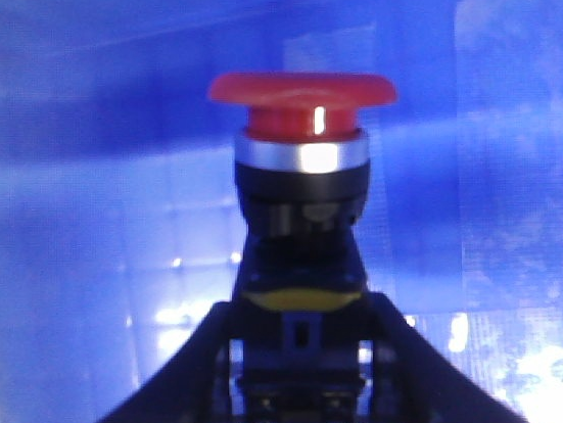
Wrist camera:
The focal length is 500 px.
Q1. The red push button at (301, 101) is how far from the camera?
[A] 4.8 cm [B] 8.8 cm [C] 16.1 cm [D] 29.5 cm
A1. [B] 8.8 cm

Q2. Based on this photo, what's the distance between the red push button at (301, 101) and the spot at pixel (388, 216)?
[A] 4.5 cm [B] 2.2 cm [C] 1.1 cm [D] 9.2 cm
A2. [D] 9.2 cm

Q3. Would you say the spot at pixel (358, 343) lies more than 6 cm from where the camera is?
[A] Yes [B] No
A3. [A] Yes

